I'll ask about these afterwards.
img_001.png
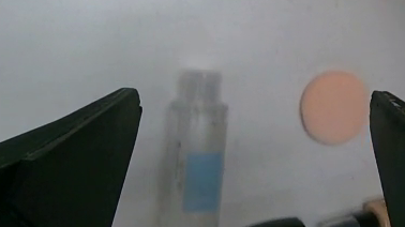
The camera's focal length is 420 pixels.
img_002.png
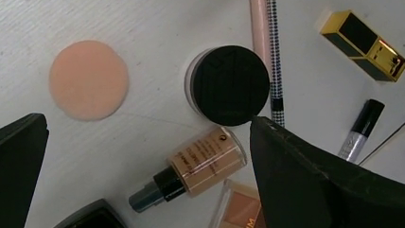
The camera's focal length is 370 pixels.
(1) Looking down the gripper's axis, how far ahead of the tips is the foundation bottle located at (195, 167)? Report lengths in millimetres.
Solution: 44 millimeters.
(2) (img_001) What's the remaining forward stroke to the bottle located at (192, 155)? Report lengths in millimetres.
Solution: 41 millimeters.
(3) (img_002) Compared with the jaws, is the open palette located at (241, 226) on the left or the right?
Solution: Right.
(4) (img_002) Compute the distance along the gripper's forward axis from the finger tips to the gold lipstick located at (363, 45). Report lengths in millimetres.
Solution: 139 millimeters.
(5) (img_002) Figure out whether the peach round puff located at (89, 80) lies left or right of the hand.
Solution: Left.
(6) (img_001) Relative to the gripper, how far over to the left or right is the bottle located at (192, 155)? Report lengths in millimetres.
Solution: 44 millimeters to the left.
